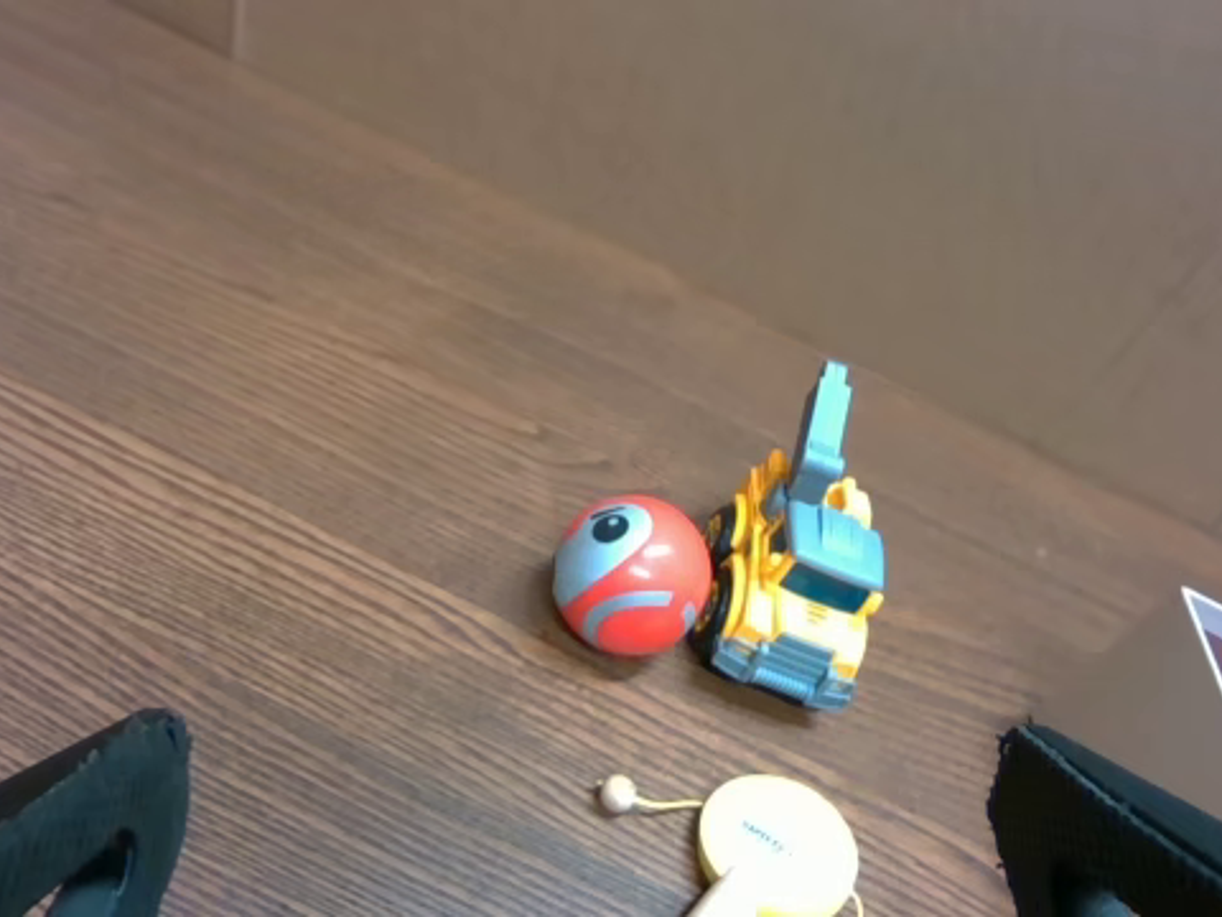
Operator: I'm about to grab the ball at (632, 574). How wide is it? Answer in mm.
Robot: 56mm.
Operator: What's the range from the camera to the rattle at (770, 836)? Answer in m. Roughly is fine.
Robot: 0.26m.
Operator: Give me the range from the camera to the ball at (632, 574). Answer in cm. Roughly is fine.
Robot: 28cm.
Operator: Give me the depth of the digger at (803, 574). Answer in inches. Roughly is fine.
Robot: 12in.
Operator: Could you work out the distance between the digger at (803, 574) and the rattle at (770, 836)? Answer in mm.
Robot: 90mm.
